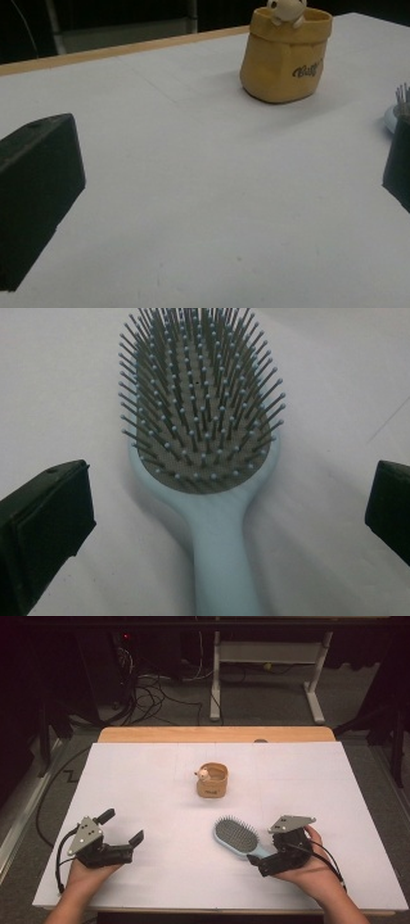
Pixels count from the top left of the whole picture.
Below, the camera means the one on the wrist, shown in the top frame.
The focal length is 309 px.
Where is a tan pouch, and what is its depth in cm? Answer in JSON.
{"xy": [282, 56], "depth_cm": 27.7}
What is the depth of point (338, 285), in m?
0.150
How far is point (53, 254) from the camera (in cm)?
15.8
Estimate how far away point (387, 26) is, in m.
0.587
